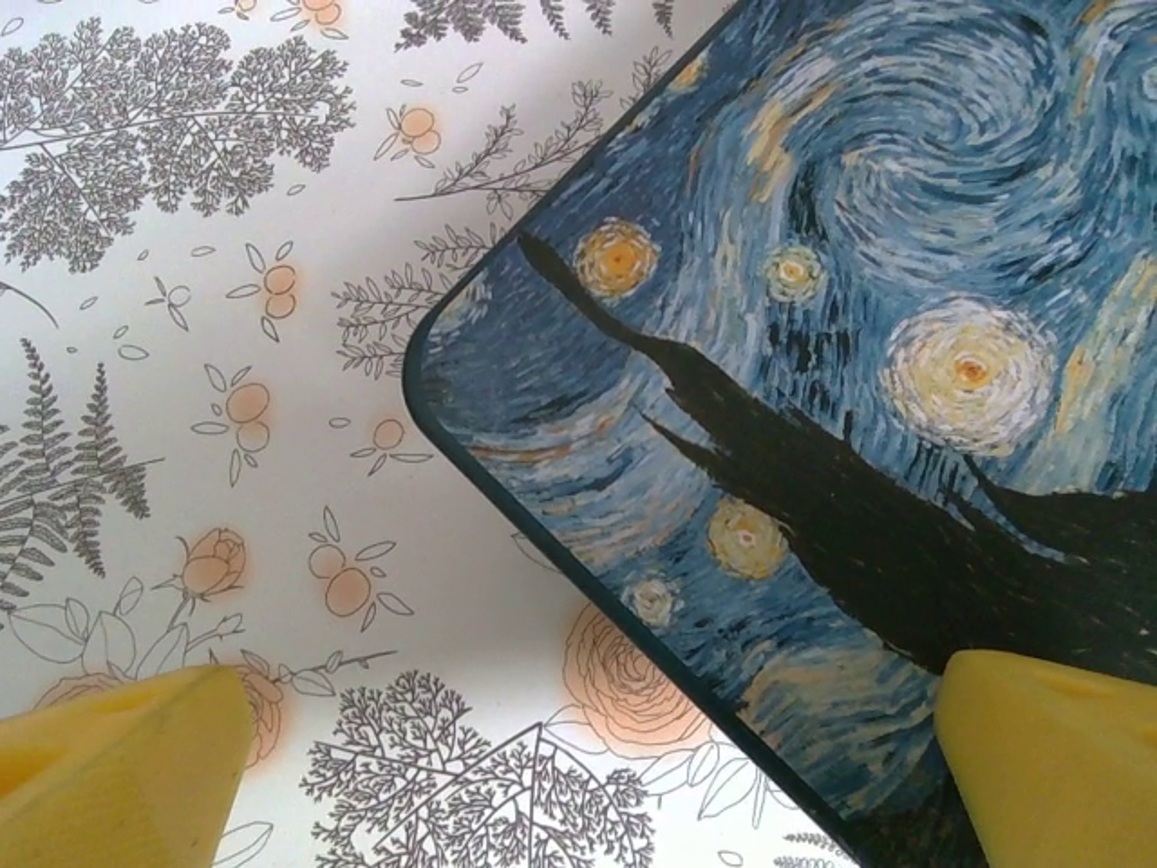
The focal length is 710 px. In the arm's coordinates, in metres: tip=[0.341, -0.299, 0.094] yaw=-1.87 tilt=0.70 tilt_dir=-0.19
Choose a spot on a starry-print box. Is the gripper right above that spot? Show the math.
Starry-print box: pixel (868, 364)
Where the gripper would land: (627, 654)
Error right in the picture ≈ 0.042 m
Error up in the picture ≈ 0.046 m
Picture right, in the arm's axes = (cos(yaw), sin(yaw)) = (cos(-1.87), sin(-1.87)) = (-0.295, -0.956)
Picture up, in the arm's axes = (-sin(yaw), cos(yaw)) = (0.956, -0.295)
Move = error right × picture right + error up × picture up = 0.042 × (-0.295, -0.956) + 0.046 × (0.956, -0.295) = (0.032, -0.054) m
New position = tip + move = (0.341, -0.299) + (0.032, -0.054) = (0.373, -0.353) m
Length of the move = √(0.032² + (-0.054)²) = 0.063 m
Lined up (within 0.02 m)? 0.063 ≥ 0.02, so no
